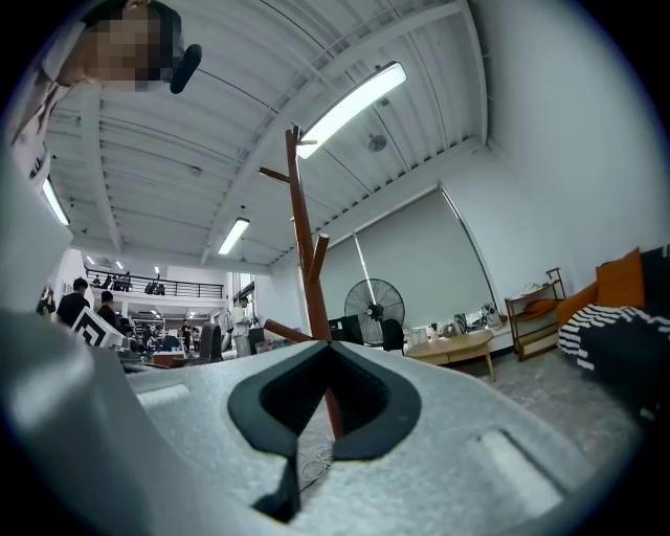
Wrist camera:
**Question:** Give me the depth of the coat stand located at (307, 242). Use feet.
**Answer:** 1.0 feet

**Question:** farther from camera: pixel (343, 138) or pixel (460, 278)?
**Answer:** Pixel (460, 278)

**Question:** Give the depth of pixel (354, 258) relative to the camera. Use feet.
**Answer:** 10.1 feet

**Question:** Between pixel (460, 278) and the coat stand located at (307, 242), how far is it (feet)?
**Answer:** 8.0 feet

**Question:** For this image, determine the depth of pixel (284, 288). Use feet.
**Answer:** 13.2 feet

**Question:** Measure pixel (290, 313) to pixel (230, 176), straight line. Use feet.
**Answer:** 10.4 feet

